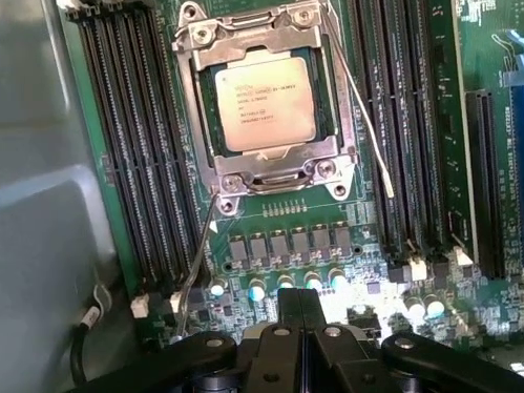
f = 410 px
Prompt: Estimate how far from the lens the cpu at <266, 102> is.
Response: about 191 mm

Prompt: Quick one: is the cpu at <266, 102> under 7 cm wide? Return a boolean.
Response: true

